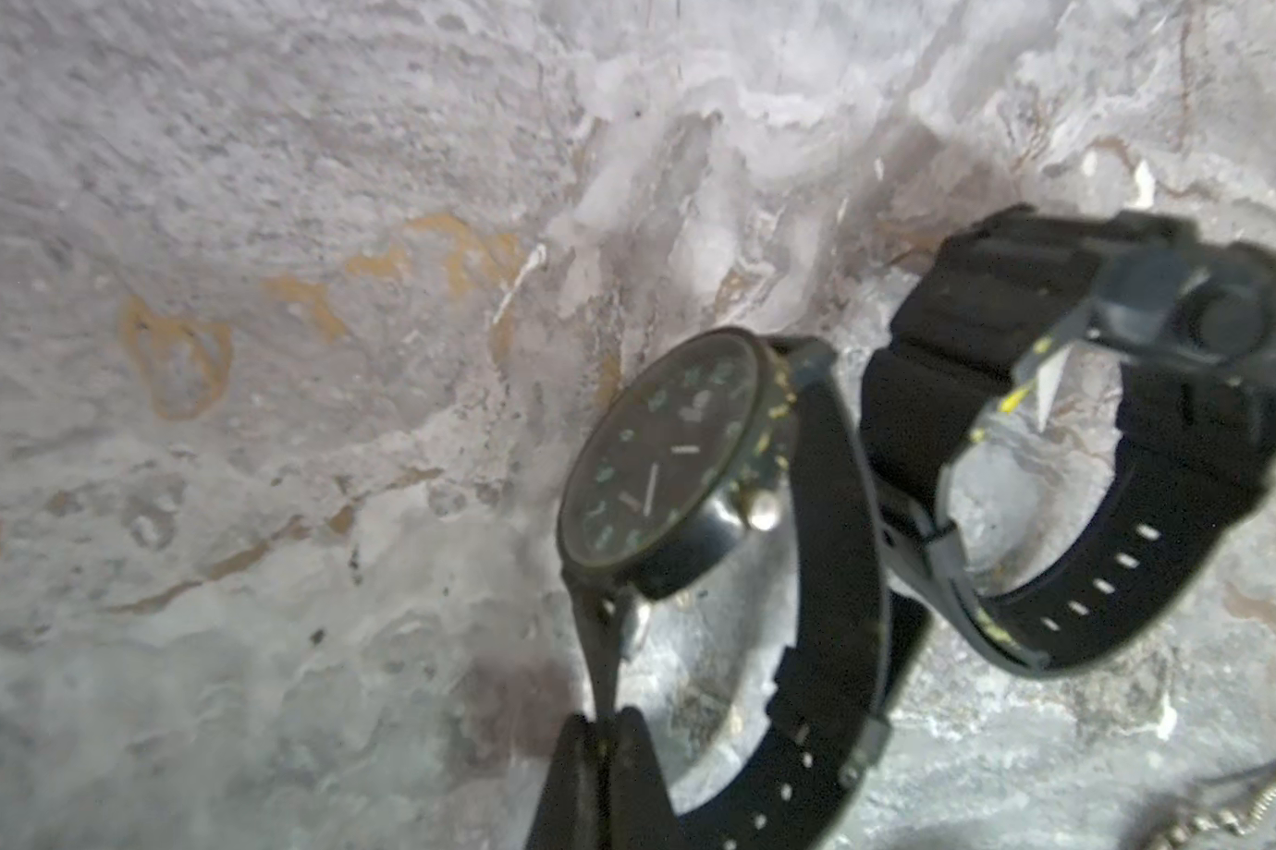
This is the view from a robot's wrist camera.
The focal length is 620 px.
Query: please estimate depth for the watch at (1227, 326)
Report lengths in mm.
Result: 84 mm
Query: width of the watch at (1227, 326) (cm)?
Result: 7.5 cm
